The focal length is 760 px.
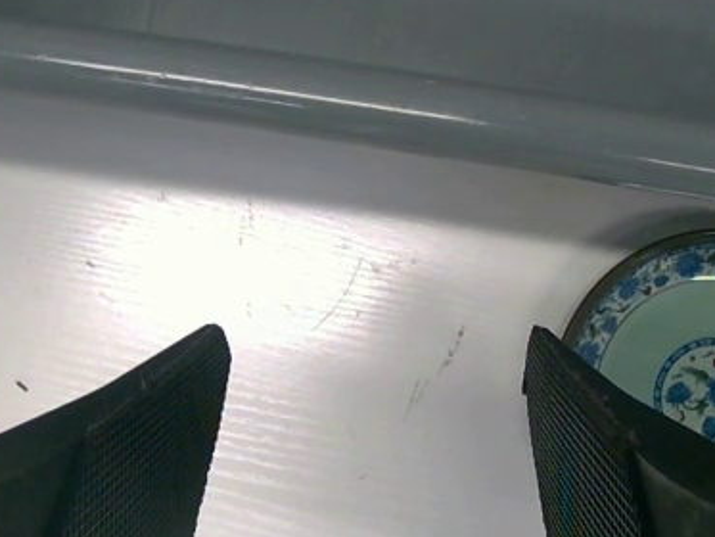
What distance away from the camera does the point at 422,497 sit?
1.058 feet

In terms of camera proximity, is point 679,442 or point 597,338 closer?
point 679,442

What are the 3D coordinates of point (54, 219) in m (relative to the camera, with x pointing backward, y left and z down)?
(-0.339, 0.133, -0.022)

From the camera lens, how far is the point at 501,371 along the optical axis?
32.5cm

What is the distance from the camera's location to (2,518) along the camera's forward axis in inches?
2.78

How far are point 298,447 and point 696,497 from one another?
0.889ft

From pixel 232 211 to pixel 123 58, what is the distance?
0.14 metres

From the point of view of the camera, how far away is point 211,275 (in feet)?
1.09

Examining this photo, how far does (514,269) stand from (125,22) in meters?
0.20

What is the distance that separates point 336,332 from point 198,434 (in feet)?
0.64

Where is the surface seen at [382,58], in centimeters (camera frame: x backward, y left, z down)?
(-33.2, -1.1, -9.3)

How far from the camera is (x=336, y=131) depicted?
0.20 meters

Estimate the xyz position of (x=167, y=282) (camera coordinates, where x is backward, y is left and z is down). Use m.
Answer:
(-0.334, 0.082, 0.006)

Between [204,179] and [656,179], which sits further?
[204,179]

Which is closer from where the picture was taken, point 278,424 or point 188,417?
point 188,417

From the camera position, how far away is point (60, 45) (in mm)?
197

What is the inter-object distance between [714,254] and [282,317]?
188mm

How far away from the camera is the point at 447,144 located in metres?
0.19

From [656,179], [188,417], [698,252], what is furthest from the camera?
[698,252]

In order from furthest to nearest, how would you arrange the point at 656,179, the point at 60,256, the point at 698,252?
the point at 60,256, the point at 698,252, the point at 656,179

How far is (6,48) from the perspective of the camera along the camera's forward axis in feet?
0.64

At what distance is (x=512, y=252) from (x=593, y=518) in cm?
23.8

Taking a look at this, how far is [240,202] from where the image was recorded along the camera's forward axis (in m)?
0.34
